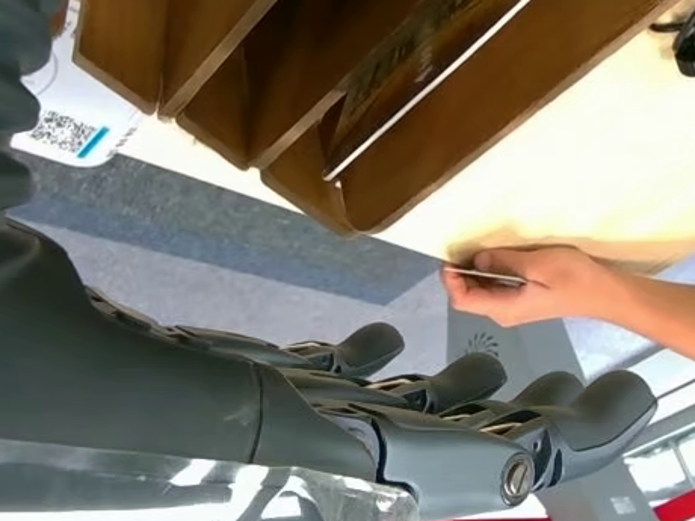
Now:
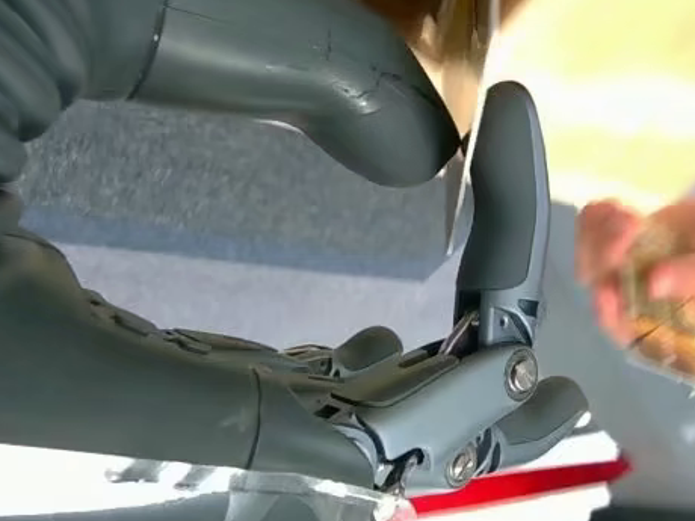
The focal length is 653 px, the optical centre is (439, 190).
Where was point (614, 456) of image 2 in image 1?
[543, 517]
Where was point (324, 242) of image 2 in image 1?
[291, 254]
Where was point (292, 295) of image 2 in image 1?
[252, 301]
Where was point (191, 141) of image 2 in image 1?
hidden
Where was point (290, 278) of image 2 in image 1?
[252, 284]
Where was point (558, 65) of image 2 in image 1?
[517, 162]
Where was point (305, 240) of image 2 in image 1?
[272, 250]
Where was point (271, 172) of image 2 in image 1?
hidden
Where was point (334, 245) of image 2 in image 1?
[301, 258]
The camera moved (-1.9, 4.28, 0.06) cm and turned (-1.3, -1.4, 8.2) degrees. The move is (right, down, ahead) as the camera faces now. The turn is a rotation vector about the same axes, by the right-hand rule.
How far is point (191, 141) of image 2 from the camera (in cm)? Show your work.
In image 1: hidden, so can't triangulate
Depth ≈ 130.6 cm
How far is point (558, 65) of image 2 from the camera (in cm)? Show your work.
In image 1: (517, 162)
Lens distortion: small
With the camera's turn undone = (517, 162) rotated by (1.3, 1.4, -8.2) degrees = (527, 135)
Disparity in y = 135 − 65 = 70 px
Pixels from centre = 135 − 190 = -55 px
Depth = (focal length × move down − pixels from centre × move ahead) ÷ disparity = (653 × 4.28 − (-55) × 0.06) ÷ 70 = (2794.84 − (-3.3)) ÷ 70 = 2798.14 ÷ 70 = 40.0 cm
